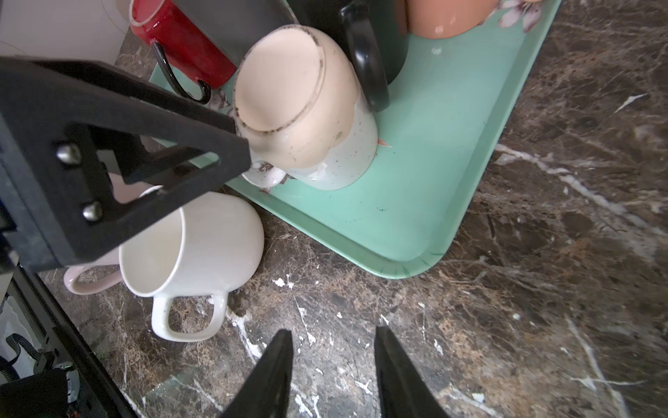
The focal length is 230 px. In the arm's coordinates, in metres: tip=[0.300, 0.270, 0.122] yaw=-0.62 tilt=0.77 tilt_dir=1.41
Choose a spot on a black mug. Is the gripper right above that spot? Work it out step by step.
Black mug: at (367, 26)
Spot straight below the gripper: (383, 299)
Gap right in the image ≈ 0.014 m (measured parallel to the ground, though from here the point appears left of the landing spot)
Gap up in the image ≈ 0.158 m
Image right, in the arm's axes = (cos(yaw), sin(yaw)) = (cos(-0.62), sin(-0.62)) = (0.814, -0.581)
Image up, in the arm's axes = (-sin(yaw), cos(yaw)) = (0.581, 0.814)
Move = gap right × image right + gap up × image up = 0.014 × (0.814, -0.581) + 0.158 × (0.581, 0.814) = (0.103, 0.120) m
Goal = tip + move = (0.300, 0.270) + (0.103, 0.120) = (0.403, 0.390) m
Length of the move = √(0.103² + 0.120²) = 0.158 m
Lined up (within 0.02 m)? 0.158 ≥ 0.02, so no
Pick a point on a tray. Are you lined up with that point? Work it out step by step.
Tray: at (388, 221)
Spot straight below the gripper: (383, 299)
Gap right in the image ≈ 0.007 m
Gap up in the image ≈ 0.060 m
Image right, in the arm's axes = (cos(yaw), sin(yaw)) = (cos(-0.62), sin(-0.62)) = (0.814, -0.581)
Image up, in the arm's axes = (-sin(yaw), cos(yaw)) = (0.581, 0.814)
Move = gap right × image right + gap up × image up = 0.007 × (0.814, -0.581) + 0.060 × (0.581, 0.814) = (0.041, 0.045) m
Goal = tip + move = (0.300, 0.270) + (0.041, 0.045) = (0.341, 0.315) m
Length of the move = √(0.041² + 0.045²) = 0.061 m
Lined up (within 0.02 m)? 0.061 ≥ 0.02, so no
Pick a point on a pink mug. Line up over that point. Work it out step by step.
Pink mug: at (108, 282)
Spot straight below the gripper: (383, 299)
Gap right in the image ≈ -0.269 m
Gap up in the image ≈ 0.009 m
Image right, in the arm's axes = (cos(yaw), sin(yaw)) = (cos(-0.62), sin(-0.62)) = (0.814, -0.581)
Image up, in the arm's axes = (-sin(yaw), cos(yaw)) = (0.581, 0.814)
Move = gap right × image right + gap up × image up = -0.269 × (0.814, -0.581) + 0.009 × (0.581, 0.814) = (-0.214, 0.164) m
Goal = tip + move = (0.300, 0.270) + (-0.214, 0.164) = (0.086, 0.434) m
Length of the move = √((-0.214)² + 0.164²) = 0.270 m
Lined up before the move (within 0.02 m)? 0.270 ≥ 0.02, so no
